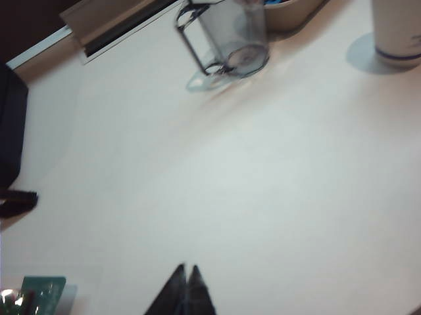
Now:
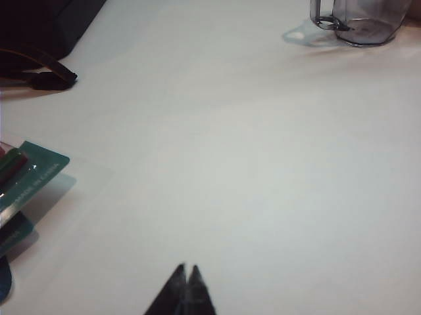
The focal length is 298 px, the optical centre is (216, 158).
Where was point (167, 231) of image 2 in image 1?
hidden
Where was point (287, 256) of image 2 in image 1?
[246, 279]
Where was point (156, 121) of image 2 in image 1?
[116, 208]
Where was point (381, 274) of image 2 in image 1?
[307, 265]
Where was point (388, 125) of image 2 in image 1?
[283, 142]
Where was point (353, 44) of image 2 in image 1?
[241, 76]
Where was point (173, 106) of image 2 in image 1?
[125, 189]
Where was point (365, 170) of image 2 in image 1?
[277, 188]
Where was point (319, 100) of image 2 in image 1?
[231, 139]
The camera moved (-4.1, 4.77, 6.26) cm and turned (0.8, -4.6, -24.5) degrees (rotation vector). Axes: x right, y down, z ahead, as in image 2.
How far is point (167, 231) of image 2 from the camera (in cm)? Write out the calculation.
Same point in image 1: hidden, so can't triangulate
Depth ≈ 18.9 cm
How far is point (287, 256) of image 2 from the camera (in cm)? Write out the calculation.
Same point in image 1: (246, 279)
Lens distortion: small
Without the rotation = (246, 279) rotated by (-0.8, 4.6, 24.5) degrees = (215, 291)
Parallax in x = 215 - 287 = -72 px
Pixels from centre = 215 - 216 = -1 px
Depth = (focal length × move right - pixels from centre × move ahead) / parallax = (298 × (-4.1) - (-1) × 6.26) / (-72) = (-1221.8 - (-6.26)) / (-72) = -1215.54 / (-72) = 16.9 cm
